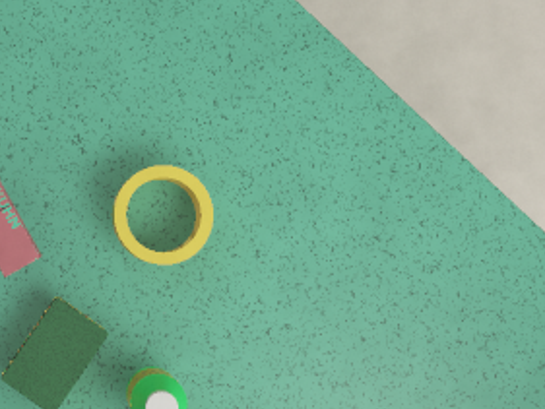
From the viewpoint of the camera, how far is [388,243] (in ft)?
4.390

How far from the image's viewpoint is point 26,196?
4.175ft

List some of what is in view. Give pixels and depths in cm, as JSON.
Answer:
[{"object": "bottle", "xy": [156, 400], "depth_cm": 117.5}, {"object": "sponge", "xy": [55, 355], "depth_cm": 123.4}]

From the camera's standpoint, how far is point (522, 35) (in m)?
2.257

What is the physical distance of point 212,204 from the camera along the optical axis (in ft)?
4.288

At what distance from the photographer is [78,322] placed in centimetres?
123.9

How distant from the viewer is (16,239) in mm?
1099

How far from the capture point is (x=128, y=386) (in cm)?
126.2

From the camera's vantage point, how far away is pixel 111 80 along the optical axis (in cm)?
129.2
